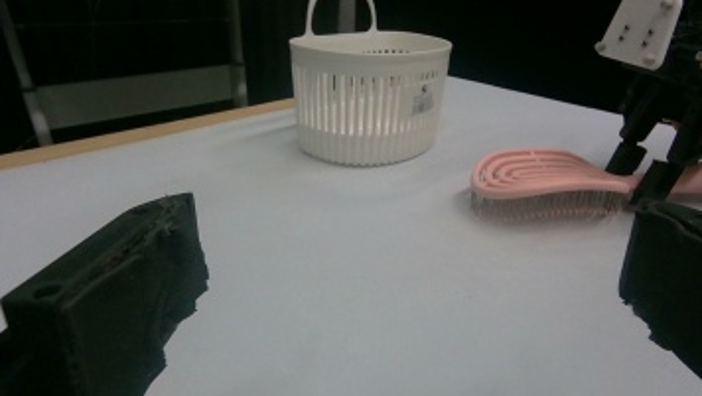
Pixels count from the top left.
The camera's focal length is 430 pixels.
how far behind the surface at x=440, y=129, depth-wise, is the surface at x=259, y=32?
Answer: About 162.9 cm.
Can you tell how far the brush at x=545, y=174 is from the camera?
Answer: About 32.3 cm.
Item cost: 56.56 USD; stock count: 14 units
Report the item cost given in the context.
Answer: 56.56 USD
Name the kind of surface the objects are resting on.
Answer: A white tabletop
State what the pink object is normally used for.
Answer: It is used for brushing and detangling hair.
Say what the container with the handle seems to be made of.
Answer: White plastic
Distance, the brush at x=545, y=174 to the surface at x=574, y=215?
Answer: About 4.0 cm.
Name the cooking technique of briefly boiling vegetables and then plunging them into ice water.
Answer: Blanching
